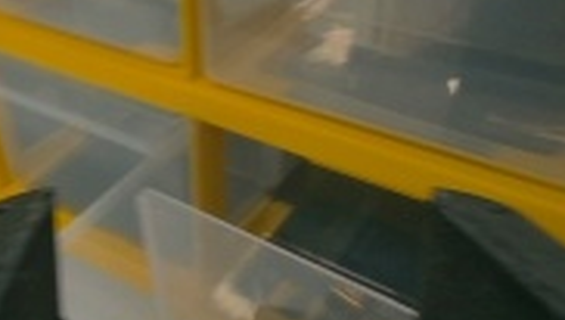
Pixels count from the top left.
How far is it from the spot at x=268, y=54 over to the spot at x=535, y=203? Give it in centimeters. Tell me briefly. Approximately 8.0 cm.
Find the difference in distance from the camera, the spot at x=268, y=54 versus the spot at x=535, y=203. Give it in centimeters. Tell me briefly. 2.8 cm more distance.
Distance from the spot at x=45, y=312 to the spot at x=178, y=240? Give it in centimeters. Tell me briefly. About 11.4 cm.
For this photo, is the spot at x=45, y=312 or the spot at x=277, y=51 closer to the camera? Answer in a sentence. The spot at x=45, y=312 is nearer the lens.
Give an estimate of the distance between the spot at x=194, y=160 and the spot at x=277, y=51. Give it in centimeters. Tell me briefly. Best guess: 5.1 cm.
In this picture, how far from the camera is the spot at x=249, y=7? Give it in centimeters. Answer in a sentence. I'd say 19.2 cm.
Please report the distance between the lens and the spot at x=194, y=160. Give it in centimeters. Answer in a sentence. The spot at x=194, y=160 sits about 22.4 cm away.
